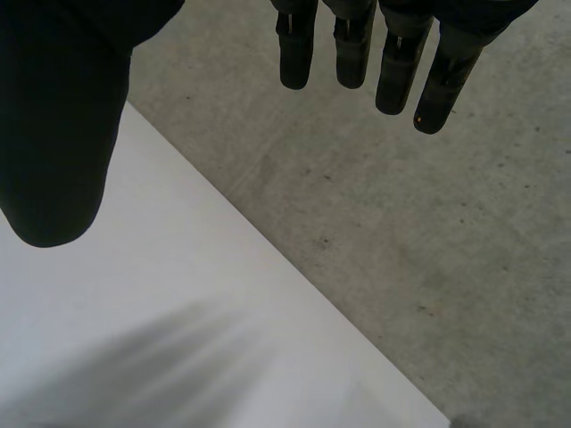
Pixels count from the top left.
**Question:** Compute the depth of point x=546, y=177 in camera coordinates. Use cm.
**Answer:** 55

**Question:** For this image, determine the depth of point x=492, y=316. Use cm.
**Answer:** 57

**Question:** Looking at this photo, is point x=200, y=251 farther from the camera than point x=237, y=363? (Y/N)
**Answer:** Y.

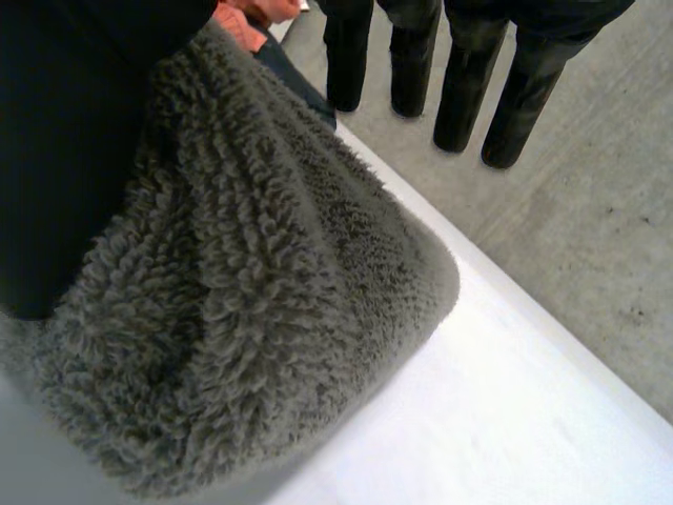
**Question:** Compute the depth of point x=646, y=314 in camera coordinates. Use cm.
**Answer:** 52

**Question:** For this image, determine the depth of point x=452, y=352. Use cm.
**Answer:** 25

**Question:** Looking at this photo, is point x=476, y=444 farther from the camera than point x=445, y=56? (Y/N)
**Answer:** N.

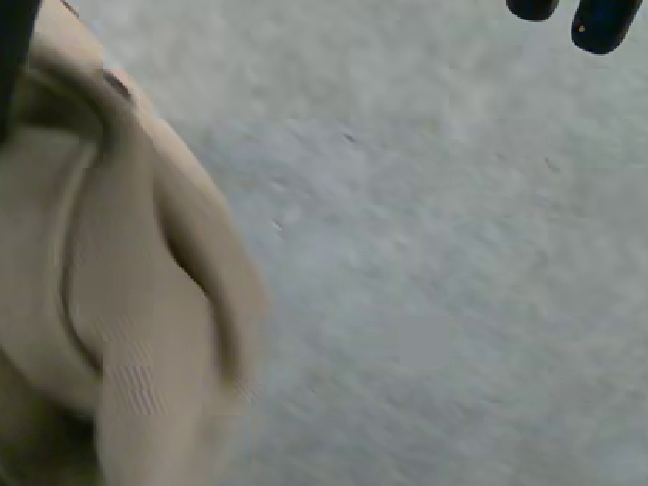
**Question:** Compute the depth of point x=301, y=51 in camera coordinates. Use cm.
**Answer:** 48

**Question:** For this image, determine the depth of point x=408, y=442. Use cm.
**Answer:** 66

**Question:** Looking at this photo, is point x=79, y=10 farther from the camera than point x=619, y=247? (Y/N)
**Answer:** N.

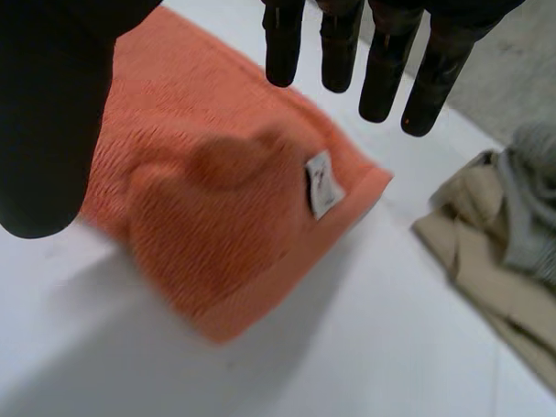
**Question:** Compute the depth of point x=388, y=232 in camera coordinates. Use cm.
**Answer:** 26

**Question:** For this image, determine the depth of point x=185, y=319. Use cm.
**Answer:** 15

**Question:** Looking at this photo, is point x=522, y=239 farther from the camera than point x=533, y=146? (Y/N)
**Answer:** N.

